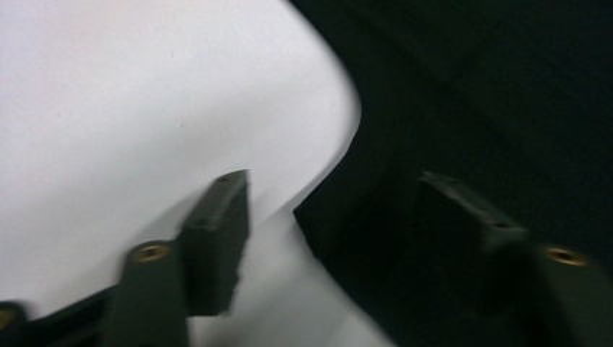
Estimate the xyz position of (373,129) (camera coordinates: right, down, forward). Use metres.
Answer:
(0.029, -0.019, 0.134)

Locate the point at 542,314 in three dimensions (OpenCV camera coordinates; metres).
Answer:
(0.042, 0.025, 0.055)

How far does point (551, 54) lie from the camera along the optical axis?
0.579 feet

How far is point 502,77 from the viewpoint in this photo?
161 millimetres

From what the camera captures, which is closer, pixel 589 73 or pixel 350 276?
pixel 350 276

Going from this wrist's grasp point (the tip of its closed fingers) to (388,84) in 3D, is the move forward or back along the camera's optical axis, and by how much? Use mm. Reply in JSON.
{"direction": "forward", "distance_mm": 34}

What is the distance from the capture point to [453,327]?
10.4cm

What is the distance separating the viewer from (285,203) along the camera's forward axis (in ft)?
0.379

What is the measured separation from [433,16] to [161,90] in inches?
5.86

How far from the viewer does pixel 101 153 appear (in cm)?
11.3

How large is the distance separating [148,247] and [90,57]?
0.110 metres

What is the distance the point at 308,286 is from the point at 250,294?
19 millimetres

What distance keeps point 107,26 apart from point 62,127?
2.14 inches

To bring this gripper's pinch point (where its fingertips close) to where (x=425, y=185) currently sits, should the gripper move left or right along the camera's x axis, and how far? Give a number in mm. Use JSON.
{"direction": "right", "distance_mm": 25}

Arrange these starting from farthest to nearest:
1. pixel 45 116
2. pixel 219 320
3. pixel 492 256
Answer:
pixel 45 116, pixel 219 320, pixel 492 256

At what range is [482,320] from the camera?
0.090m

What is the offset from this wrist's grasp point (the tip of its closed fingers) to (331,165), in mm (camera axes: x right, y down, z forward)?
(0, -10, 13)

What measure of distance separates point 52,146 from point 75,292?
5.4 cm

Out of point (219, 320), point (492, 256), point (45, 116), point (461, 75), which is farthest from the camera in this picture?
point (461, 75)

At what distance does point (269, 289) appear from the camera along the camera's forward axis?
4.00 inches

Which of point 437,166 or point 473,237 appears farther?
point 437,166

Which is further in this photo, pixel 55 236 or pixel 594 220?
pixel 594 220

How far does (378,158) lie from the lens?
128 millimetres

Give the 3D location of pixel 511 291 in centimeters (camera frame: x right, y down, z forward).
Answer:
(4.6, 2.6, 6.9)

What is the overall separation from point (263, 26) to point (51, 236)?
0.405 ft

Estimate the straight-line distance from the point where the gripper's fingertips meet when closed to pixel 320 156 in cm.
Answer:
2.0

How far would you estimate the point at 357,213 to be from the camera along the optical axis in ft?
0.381
